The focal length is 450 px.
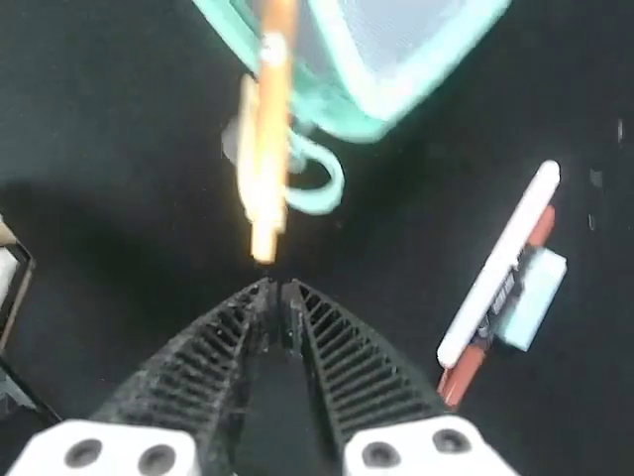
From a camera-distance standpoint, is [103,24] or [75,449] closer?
[75,449]

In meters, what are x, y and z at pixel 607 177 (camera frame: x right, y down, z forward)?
(0.193, -0.036, 0.295)

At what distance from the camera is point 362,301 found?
281 millimetres

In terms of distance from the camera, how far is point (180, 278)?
10.63 inches

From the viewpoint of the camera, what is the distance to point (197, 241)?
0.886ft

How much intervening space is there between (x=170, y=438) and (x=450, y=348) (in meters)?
0.234

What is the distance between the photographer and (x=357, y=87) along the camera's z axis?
152mm

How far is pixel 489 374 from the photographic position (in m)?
0.290

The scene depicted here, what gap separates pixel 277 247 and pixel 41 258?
13.8cm

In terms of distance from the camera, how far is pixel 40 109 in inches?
10.23

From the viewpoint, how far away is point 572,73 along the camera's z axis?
29.0cm

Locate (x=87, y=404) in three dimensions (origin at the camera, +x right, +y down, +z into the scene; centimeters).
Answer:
(-13.4, 10.3, 26.9)

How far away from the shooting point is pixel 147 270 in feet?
0.881

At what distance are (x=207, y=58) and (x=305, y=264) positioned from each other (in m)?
0.136

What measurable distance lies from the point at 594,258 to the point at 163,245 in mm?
275

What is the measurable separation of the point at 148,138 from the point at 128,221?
0.165 feet

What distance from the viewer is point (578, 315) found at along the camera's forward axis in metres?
0.296

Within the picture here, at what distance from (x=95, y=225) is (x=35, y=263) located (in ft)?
0.134

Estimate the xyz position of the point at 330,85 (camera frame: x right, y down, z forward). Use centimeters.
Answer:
(0.6, -5.1, 15.7)

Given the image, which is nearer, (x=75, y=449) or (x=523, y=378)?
(x=75, y=449)
